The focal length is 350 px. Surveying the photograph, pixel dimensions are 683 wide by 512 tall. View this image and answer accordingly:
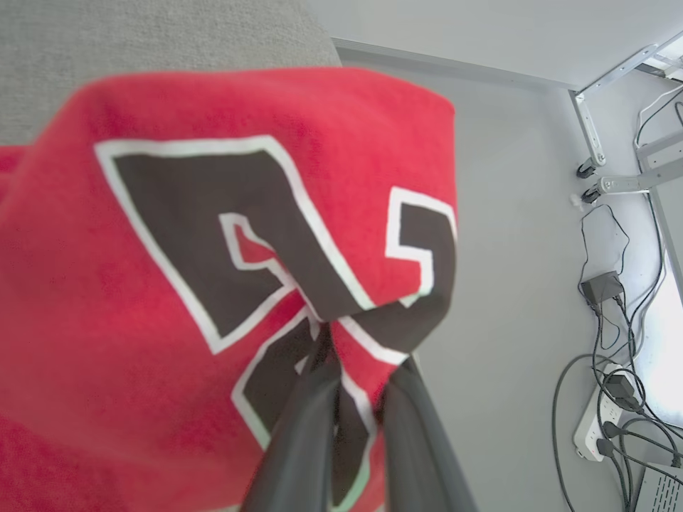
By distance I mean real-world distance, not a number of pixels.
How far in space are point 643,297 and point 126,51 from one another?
2.584 ft

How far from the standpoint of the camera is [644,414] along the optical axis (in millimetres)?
521

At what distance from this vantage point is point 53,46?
0.196 meters

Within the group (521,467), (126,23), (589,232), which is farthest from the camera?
(589,232)

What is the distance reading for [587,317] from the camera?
539 millimetres

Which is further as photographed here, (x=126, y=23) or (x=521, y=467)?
(x=521, y=467)

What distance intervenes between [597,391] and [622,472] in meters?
0.124

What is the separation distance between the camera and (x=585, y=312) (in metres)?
0.540

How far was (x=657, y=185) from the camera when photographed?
0.564 meters

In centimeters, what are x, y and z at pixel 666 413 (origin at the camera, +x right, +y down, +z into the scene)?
(54.3, 26.4, 55.4)

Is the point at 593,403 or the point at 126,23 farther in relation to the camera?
the point at 593,403

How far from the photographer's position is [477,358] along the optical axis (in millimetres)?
459

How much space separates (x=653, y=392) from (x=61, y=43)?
842 mm

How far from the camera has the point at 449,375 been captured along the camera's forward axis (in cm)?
44.0

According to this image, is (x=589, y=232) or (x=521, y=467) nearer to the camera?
(x=521, y=467)

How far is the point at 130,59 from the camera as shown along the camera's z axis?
0.214m

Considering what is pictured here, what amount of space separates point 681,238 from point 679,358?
0.753 ft

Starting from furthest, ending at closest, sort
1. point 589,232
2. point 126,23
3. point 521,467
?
point 589,232, point 521,467, point 126,23

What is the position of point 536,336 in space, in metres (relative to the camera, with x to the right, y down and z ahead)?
(0.280, 0.116, 0.495)

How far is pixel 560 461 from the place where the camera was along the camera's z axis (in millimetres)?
466

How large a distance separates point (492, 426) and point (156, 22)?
1.743ft

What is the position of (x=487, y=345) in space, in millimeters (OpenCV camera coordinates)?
(198, 122, 470)

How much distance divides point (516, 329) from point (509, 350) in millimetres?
34
